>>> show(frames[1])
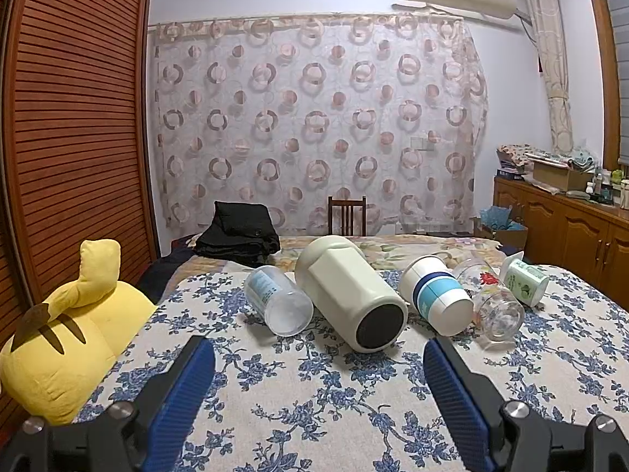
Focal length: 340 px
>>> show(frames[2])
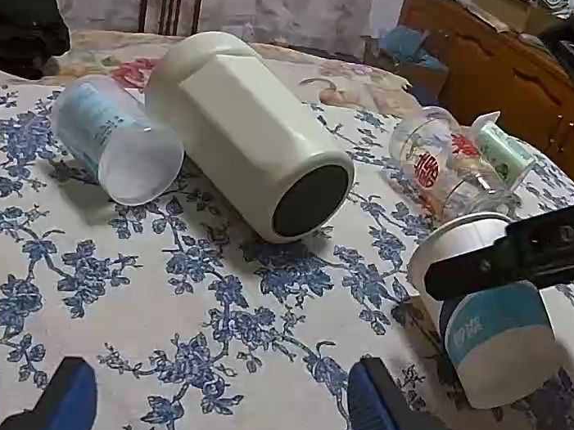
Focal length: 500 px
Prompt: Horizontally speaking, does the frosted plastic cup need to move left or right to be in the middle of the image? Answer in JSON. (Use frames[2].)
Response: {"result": "right"}

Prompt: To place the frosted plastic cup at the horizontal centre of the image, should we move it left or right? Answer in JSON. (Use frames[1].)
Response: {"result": "left"}

